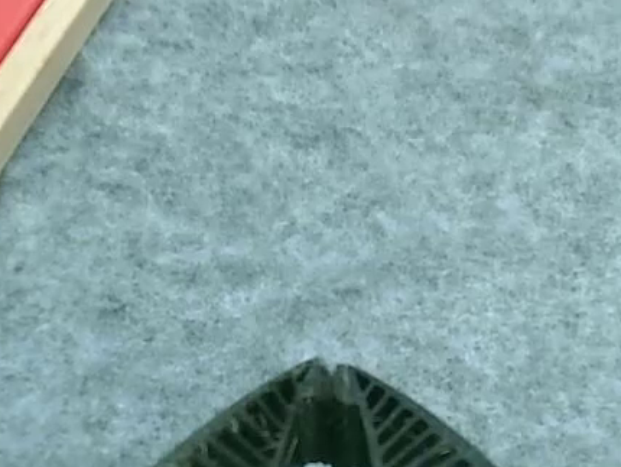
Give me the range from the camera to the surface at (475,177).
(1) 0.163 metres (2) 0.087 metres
1
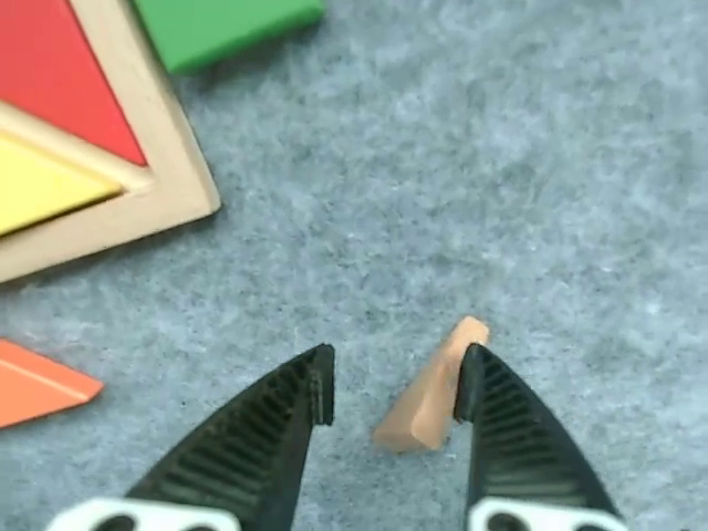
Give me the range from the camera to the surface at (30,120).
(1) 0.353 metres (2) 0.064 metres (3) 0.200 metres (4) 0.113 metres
4
